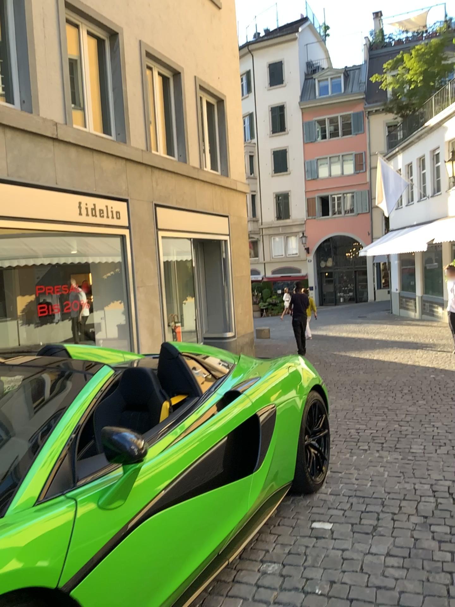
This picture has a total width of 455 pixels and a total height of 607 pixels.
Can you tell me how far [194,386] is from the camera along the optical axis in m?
2.69

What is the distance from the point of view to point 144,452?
1.97 meters

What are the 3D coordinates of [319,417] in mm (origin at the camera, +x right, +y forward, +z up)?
(694, 3750, -894)

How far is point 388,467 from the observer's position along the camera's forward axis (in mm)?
3809

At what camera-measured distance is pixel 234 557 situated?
2588mm

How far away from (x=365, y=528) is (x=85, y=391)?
6.02 ft

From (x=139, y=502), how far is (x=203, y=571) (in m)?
0.71

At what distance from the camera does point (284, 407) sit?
117 inches

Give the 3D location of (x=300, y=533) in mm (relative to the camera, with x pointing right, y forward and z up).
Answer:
(417, 2826, -1324)

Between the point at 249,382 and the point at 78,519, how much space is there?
4.99 feet

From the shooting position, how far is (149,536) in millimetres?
1811

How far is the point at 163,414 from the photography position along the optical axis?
2.57 m

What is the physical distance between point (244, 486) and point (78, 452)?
100 cm

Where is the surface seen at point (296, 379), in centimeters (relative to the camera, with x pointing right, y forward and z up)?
(45, 325, -53)

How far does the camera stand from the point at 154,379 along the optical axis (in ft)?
9.24

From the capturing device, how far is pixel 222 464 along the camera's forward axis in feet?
7.72
